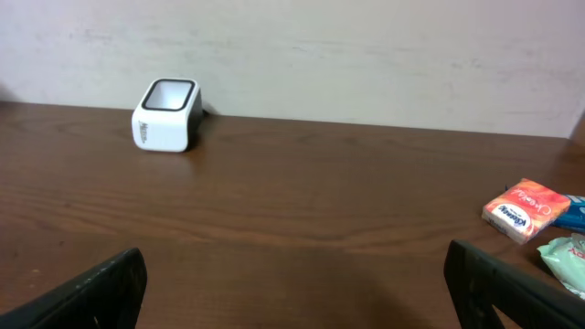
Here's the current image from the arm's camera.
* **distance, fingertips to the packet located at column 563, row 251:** 13 in.
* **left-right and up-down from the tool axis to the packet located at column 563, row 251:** 10 in to the right and 5 in down.
